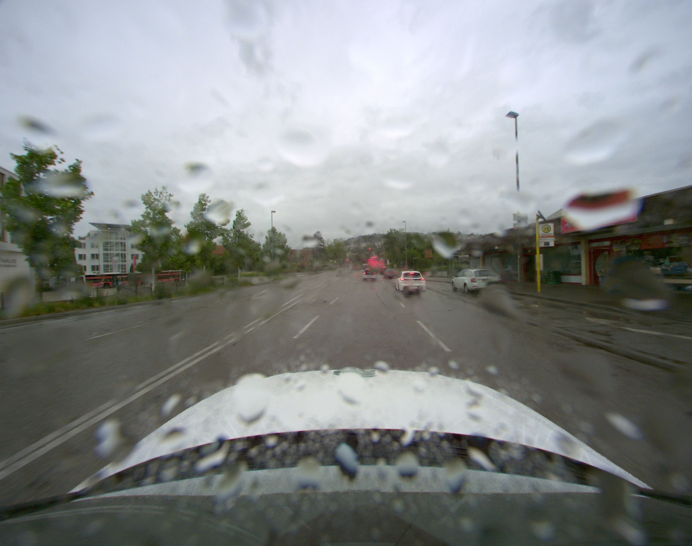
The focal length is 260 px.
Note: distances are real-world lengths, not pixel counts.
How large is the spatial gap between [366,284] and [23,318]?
66.3 feet

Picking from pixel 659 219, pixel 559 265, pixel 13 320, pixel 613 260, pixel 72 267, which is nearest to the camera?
pixel 13 320

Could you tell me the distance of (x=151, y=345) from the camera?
5345 mm

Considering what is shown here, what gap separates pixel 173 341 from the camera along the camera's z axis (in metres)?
5.71

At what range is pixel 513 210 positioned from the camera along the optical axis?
14794mm

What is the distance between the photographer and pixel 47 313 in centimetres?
926

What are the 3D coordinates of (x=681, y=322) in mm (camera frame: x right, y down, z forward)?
(8426, 1281, 6589)

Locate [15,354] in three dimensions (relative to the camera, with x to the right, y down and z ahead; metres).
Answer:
(-6.38, 1.56, 4.92)

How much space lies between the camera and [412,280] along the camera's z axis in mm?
15717

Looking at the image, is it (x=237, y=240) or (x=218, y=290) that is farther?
(x=237, y=240)

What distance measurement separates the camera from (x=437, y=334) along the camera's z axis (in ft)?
19.7

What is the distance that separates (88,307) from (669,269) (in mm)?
24794

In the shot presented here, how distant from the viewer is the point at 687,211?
973 cm

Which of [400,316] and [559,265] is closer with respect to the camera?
[400,316]

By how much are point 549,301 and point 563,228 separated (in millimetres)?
6235

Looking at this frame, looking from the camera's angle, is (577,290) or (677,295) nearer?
(677,295)

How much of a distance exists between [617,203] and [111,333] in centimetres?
1965

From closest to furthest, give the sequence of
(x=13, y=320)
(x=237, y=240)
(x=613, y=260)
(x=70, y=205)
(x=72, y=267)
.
1. (x=13, y=320)
2. (x=70, y=205)
3. (x=613, y=260)
4. (x=237, y=240)
5. (x=72, y=267)

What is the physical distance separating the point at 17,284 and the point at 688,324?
215ft

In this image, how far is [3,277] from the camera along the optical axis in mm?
36113

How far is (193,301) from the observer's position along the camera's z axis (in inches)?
507

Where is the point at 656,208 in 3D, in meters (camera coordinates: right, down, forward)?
(12.49, -2.53, 10.56)

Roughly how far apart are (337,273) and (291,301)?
35687mm
